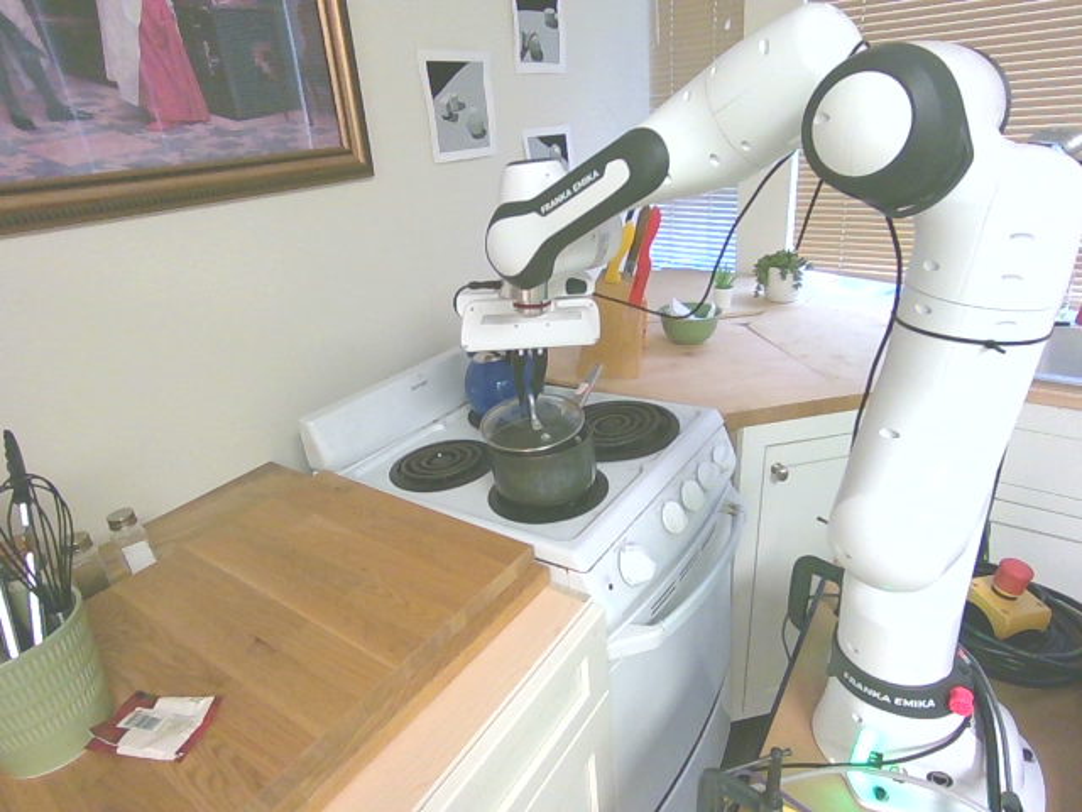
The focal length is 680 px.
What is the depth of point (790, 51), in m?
0.554
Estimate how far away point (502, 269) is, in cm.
77.6
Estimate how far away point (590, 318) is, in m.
0.957
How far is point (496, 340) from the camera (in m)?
0.950
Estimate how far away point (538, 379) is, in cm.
99.7
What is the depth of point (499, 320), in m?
0.941
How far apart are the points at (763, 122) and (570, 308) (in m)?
0.403
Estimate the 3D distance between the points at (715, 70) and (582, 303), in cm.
37.9
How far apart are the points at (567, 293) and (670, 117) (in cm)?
31.8
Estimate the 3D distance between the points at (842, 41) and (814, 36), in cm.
2.4
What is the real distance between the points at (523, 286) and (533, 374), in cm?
22.7
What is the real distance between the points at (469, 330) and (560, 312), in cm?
13.0
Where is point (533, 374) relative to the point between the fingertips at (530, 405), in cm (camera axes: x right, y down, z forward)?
0.5, -4.4, -3.4
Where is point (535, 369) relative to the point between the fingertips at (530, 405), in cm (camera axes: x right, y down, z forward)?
0.8, -5.2, -3.7
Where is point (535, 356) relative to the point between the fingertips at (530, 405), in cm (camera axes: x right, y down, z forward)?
0.8, -7.1, -4.6
